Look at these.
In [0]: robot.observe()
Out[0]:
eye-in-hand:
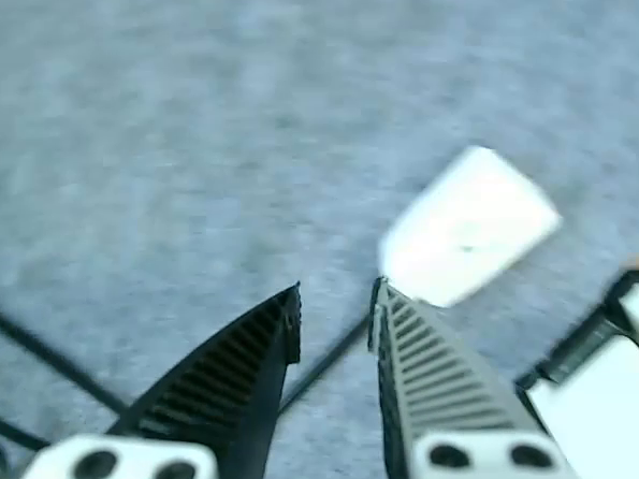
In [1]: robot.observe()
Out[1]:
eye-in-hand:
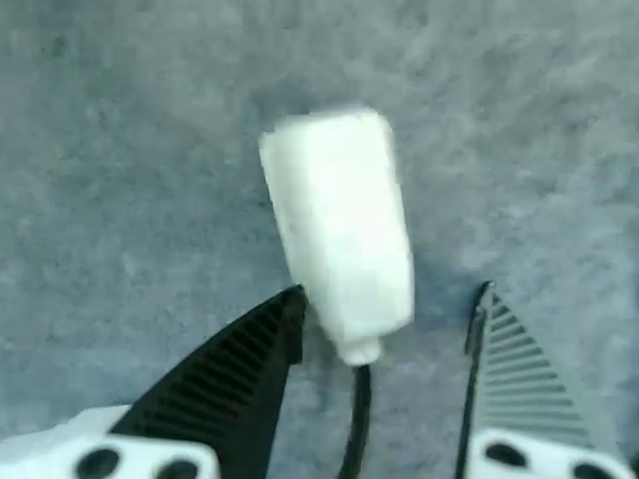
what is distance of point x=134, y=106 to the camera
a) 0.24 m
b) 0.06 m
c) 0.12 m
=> c)
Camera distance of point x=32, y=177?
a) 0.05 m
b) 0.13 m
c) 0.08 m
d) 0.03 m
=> b)
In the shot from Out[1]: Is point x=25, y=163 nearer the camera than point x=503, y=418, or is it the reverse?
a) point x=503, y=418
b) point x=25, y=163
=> a)
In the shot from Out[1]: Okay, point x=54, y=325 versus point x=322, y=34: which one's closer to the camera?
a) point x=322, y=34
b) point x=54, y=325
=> a)
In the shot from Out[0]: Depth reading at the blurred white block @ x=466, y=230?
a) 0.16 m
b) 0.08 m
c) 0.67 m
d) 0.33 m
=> a)
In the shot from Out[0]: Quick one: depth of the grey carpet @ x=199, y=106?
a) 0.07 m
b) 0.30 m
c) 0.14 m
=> c)
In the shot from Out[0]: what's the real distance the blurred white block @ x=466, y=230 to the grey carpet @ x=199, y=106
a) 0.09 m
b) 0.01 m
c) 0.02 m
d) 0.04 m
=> a)
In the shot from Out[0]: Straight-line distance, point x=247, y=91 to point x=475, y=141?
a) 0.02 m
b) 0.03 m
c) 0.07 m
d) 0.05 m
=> c)
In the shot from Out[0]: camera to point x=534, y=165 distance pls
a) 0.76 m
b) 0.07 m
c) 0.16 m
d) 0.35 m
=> c)
